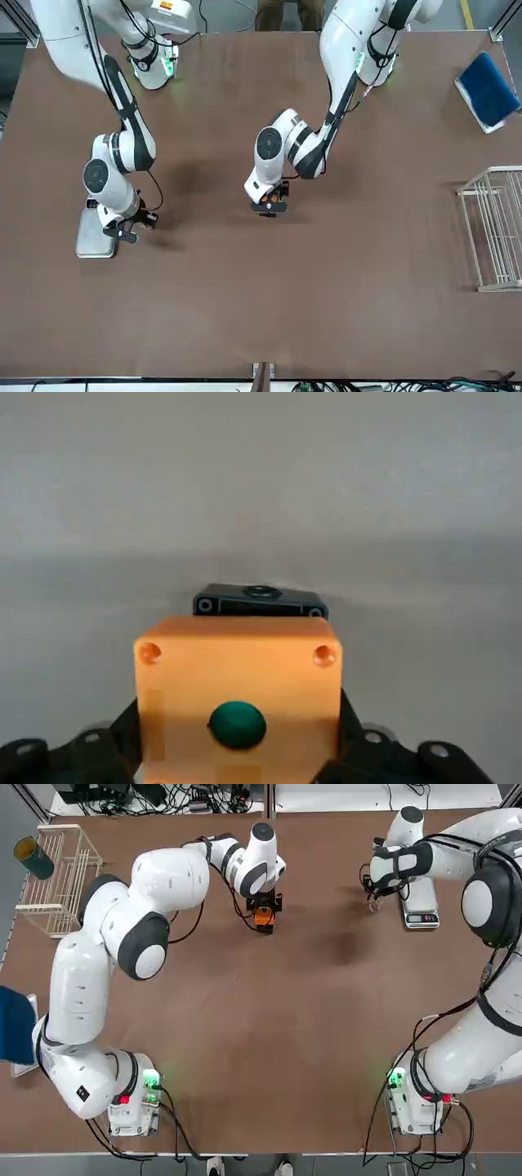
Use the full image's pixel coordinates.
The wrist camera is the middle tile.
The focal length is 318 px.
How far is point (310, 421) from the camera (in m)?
0.17
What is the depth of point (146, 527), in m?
0.19
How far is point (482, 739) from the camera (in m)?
0.21
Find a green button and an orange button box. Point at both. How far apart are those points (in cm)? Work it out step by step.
Green button: at (237, 724), depth ≈ 11.7 cm
Orange button box: at (238, 673), depth ≈ 11.4 cm
Difference in the image plane ≈ 2.0 cm
Depth difference = 11.7 - 11.4 = 0.3 cm
Total distance = √(difference in the image plane² + depth difference²) = √(2.0² + 0.3²) = 2.0 cm
